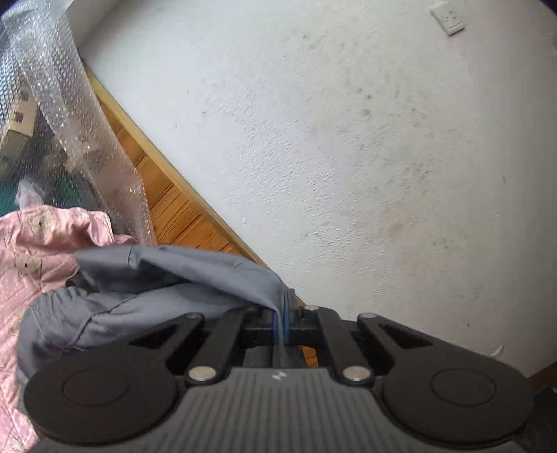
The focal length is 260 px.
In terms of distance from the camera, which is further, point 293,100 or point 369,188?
point 369,188

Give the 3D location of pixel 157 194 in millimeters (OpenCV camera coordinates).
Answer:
(-267, -93, 512)

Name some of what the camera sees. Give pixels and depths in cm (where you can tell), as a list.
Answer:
- pink bear-print quilt (31, 244)
- grey garment (146, 296)
- wooden panelling (174, 209): 52.8 cm
- white wall (348, 139): 48.4 cm

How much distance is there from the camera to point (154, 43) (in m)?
0.391

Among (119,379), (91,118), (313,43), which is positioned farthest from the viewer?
(313,43)

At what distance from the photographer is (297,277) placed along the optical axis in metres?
0.606

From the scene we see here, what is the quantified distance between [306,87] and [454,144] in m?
0.359

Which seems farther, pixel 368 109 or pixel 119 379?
pixel 368 109

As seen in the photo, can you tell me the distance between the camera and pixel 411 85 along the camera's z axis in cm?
42.9

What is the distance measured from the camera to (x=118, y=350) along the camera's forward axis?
6.1 cm

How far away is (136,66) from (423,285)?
889 millimetres

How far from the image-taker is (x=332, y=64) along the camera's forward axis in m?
0.421

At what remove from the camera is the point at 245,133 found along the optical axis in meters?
0.480

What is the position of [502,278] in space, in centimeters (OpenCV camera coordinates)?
(74.8, 13.7, 63.2)

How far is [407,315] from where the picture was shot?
669 mm

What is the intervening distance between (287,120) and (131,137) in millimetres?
329

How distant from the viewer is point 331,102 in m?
0.454

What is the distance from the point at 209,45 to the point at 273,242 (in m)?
0.447
